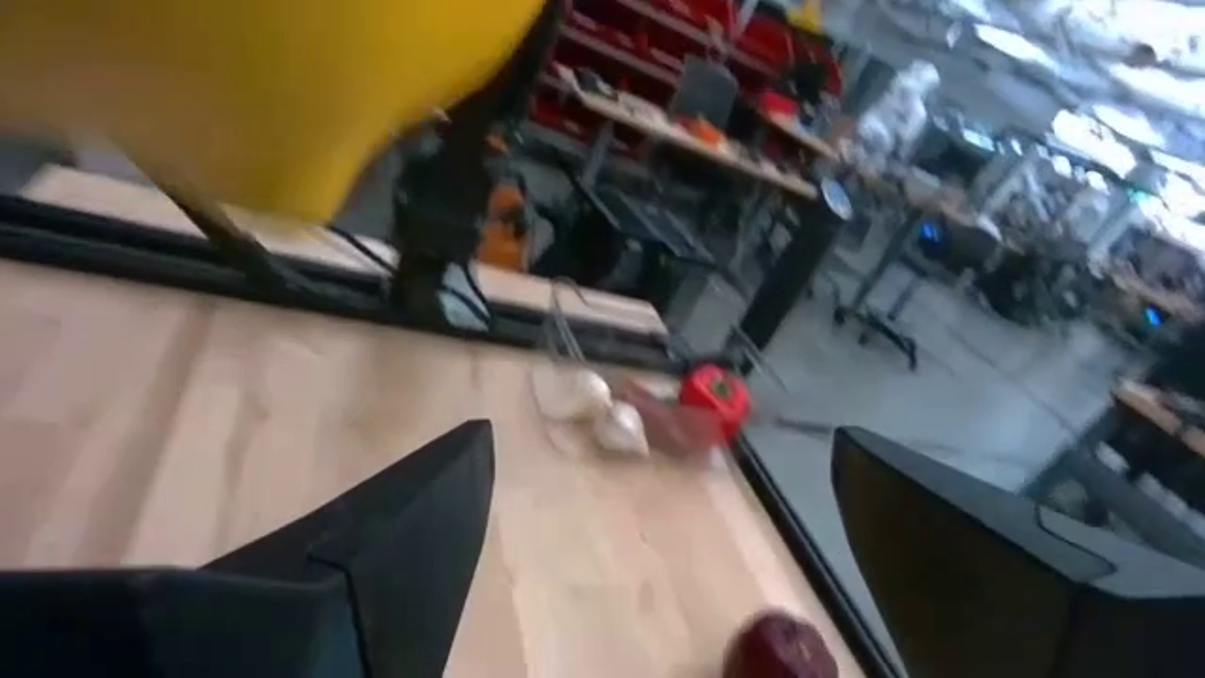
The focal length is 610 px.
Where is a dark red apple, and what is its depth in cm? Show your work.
Pixel: (776, 648)
Endpoints: (729, 644), (823, 644)
Apparent size = 823 - 729 = 94 px
True size ≈ 6.3 cm
Distance from the camera = focal length × true size / apparent size = 610 × 6.3 / 94 = 40.9 cm
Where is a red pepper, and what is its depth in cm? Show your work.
Pixel: (712, 387)
Endpoints: (691, 374), (744, 420)
Apparent size = √((744 - 691)² + (420 - 374)²) = 70 px
True size ≈ 7.4 cm
Distance from the camera = focal length × true size / apparent size = 610 × 7.4 / 70 = 64.5 cm
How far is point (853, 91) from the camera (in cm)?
414.0
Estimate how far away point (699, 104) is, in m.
3.626
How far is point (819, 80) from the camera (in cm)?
409.3
